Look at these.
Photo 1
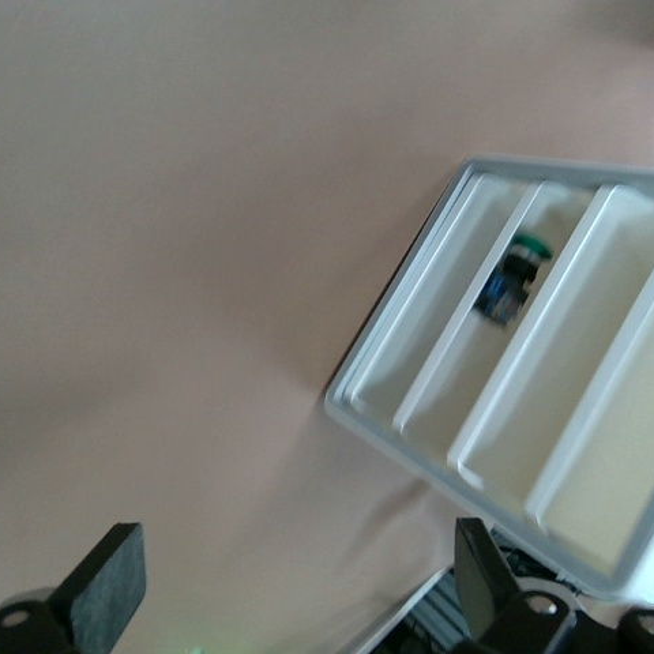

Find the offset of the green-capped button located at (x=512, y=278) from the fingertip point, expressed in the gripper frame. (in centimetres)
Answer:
16.0 cm right, then 8.3 cm up, then 29.0 cm forward
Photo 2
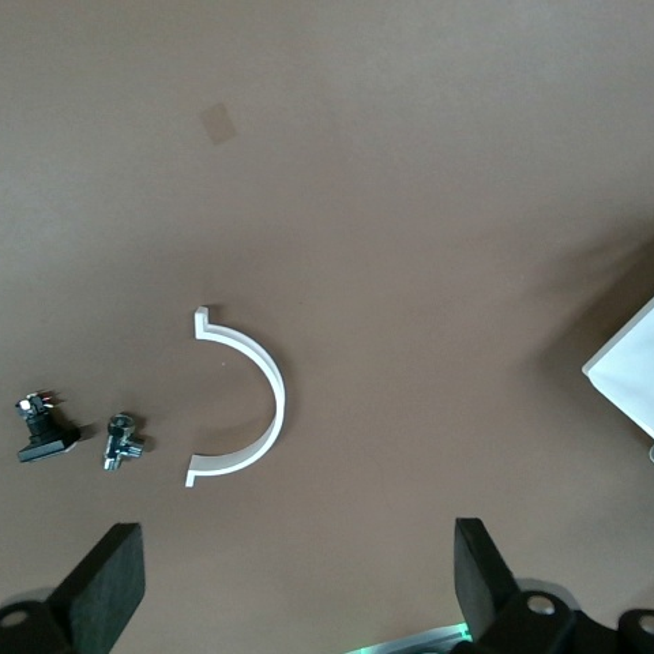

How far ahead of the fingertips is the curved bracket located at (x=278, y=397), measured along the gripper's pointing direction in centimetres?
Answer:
about 35.5 cm
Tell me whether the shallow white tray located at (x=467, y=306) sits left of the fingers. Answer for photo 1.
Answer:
no
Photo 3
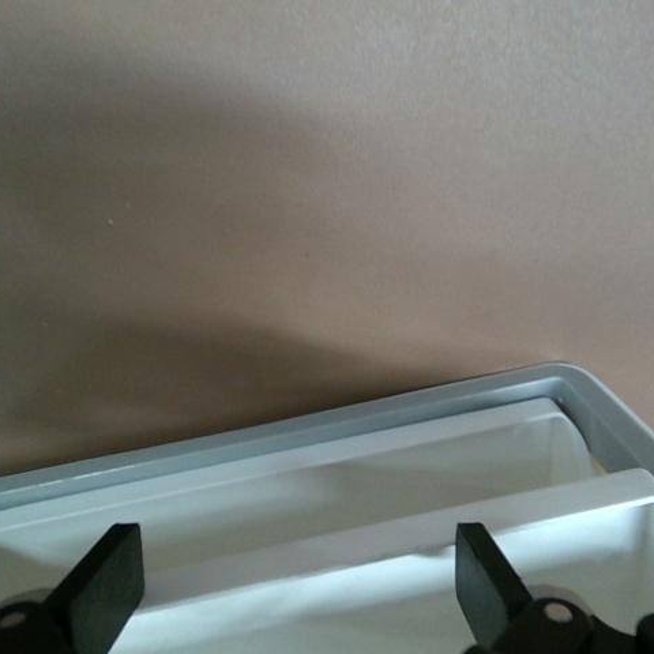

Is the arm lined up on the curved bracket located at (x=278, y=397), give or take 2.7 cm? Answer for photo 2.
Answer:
no
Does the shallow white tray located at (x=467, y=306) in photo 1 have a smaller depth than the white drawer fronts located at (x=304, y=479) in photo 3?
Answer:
no
